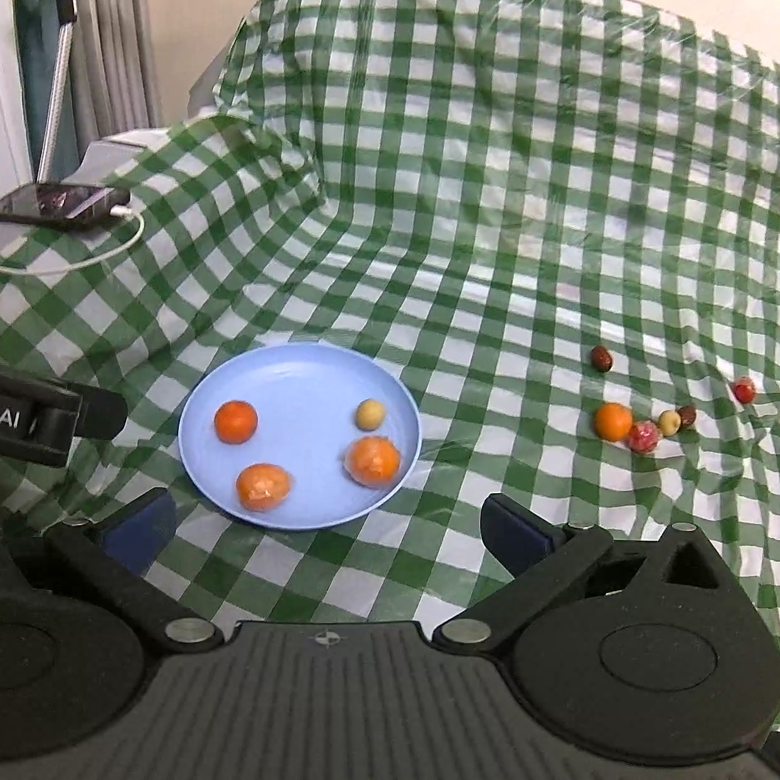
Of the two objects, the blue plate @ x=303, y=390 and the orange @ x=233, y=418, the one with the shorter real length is the orange.
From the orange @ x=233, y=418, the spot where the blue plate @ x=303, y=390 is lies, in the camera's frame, 0.056 m to the right, 0.023 m up and 0.052 m forward.
